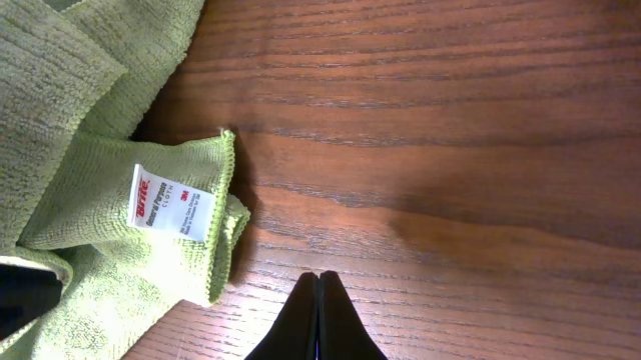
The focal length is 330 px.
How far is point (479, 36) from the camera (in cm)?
12.7
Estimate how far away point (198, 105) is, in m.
0.167
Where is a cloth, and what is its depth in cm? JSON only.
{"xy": [92, 54], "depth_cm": 13.7}
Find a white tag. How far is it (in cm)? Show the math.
Location: (170, 206)
Edge pixels: (130, 194), (212, 212)
Size in the image = sqrt((212 - 130)^2 + (212 - 194)^2) = 84 px
Physical size: about 3.3 cm
Depth = focal length * physical size / size in the image = 330 * 3.3 / 84 = 13.0 cm
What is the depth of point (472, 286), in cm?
12.2
